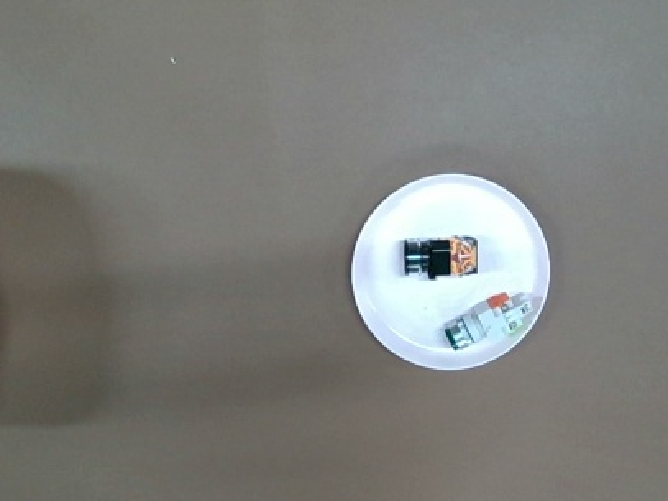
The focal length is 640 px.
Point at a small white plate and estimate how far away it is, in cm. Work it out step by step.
Pixel: (399, 307)
Edge pixels: (352, 272), (549, 272)
Size in the image = 549 - 352 = 197 px
Physical size ≈ 18.6 cm
Distance from the camera = focal length × physical size / size in the image = 640 × 18.6 / 197 = 60.4 cm
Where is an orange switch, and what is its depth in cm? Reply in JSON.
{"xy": [440, 255], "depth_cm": 58.1}
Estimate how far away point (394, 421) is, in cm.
64.5
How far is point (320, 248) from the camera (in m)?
0.608
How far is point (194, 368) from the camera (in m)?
0.636
